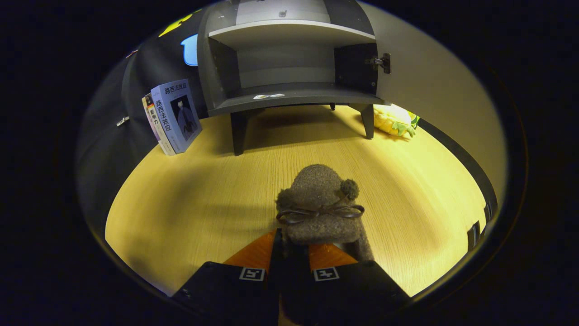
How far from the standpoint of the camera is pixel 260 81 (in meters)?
0.422

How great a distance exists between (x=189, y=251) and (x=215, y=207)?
0.314 feet

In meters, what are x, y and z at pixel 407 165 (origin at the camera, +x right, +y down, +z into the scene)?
(0.250, -0.008, 0.254)

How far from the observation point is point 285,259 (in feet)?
0.279

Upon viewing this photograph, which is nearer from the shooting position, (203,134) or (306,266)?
(306,266)

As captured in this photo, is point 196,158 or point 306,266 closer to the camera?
point 306,266

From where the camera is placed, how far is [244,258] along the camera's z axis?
83 millimetres

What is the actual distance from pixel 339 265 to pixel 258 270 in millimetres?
50

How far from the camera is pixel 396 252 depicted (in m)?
0.126

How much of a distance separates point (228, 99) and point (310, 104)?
0.384m

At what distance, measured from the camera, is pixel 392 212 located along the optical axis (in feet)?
0.579

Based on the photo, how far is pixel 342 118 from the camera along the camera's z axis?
1.477ft

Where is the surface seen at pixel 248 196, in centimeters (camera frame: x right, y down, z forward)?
(-7.1, 5.0, 22.2)

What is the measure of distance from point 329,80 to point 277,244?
58.8 centimetres

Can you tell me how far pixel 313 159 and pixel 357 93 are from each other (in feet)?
0.671

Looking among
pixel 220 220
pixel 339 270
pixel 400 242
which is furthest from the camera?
pixel 220 220

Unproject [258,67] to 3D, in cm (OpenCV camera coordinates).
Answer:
(-11.7, -39.8, 38.1)

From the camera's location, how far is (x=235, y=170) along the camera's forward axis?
27.2 centimetres

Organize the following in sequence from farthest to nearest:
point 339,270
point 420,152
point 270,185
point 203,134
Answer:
point 203,134
point 420,152
point 270,185
point 339,270

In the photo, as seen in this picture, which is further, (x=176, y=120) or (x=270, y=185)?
(x=176, y=120)

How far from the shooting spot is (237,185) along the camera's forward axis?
23.9 centimetres

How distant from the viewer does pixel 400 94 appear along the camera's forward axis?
0.182 m

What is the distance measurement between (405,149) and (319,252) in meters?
0.365
